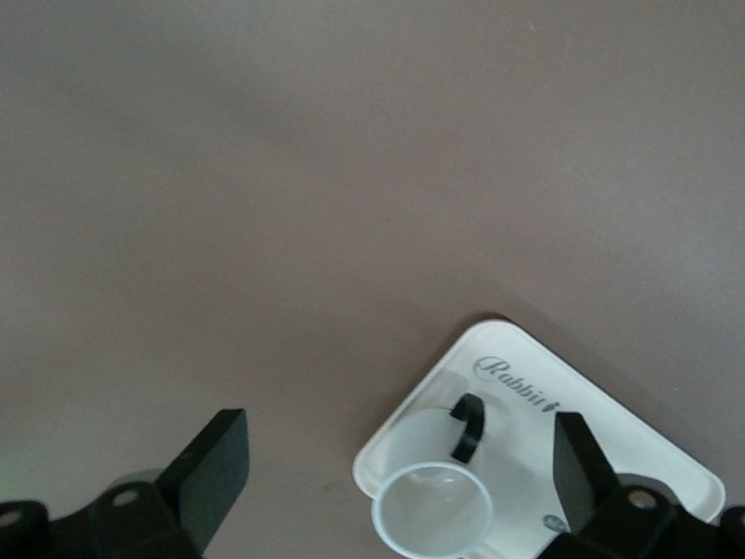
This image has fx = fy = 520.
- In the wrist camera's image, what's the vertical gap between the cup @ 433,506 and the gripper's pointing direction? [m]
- 0.193 metres down in the tool frame.
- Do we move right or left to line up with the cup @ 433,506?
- Right, judging by the image.
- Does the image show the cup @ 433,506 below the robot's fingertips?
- Yes.
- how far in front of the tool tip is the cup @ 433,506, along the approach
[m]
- About 0.273 metres along the axis.
